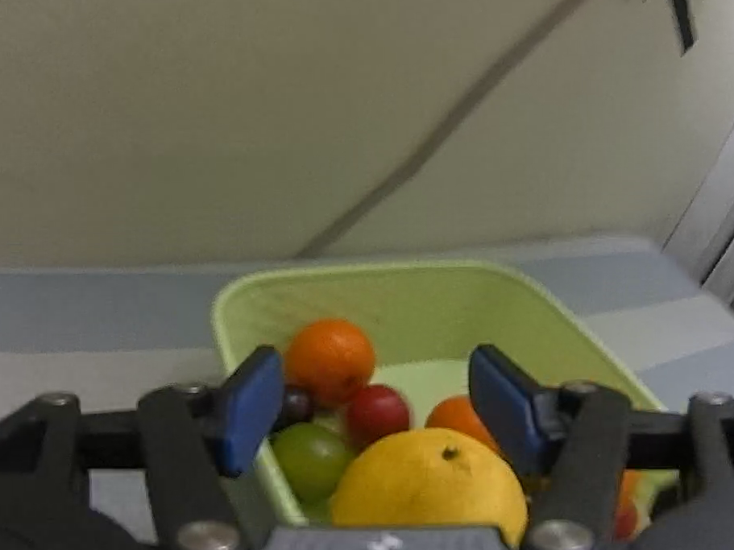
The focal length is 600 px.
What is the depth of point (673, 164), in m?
0.53
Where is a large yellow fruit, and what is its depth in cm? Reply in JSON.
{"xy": [431, 483], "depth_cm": 17.1}
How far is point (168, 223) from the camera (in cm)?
31.7
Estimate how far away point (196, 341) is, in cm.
28.2
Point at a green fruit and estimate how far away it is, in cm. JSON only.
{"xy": [313, 456], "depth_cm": 20.1}
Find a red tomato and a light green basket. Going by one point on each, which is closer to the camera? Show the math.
Red tomato: at (377, 409), depth: about 23.1 cm
Light green basket: at (418, 291), depth: about 30.0 cm
Comparison: 23.1 < 30.0
Closer: red tomato
